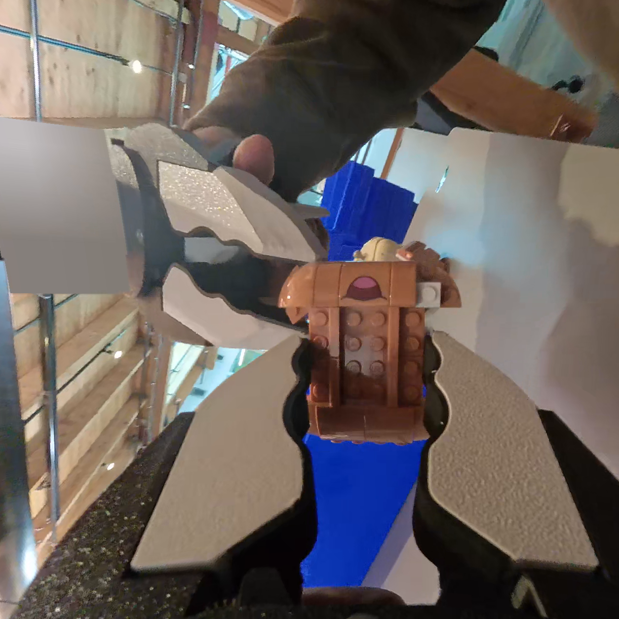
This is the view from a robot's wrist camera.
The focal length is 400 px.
farther one between the surface at (404, 505) and the brown model located at (363, 345) ... the surface at (404, 505)
range to the surface at (542, 449) ... 72 millimetres
the brown model located at (363, 345) ↔ the surface at (53, 411) distance ... 5065 millimetres
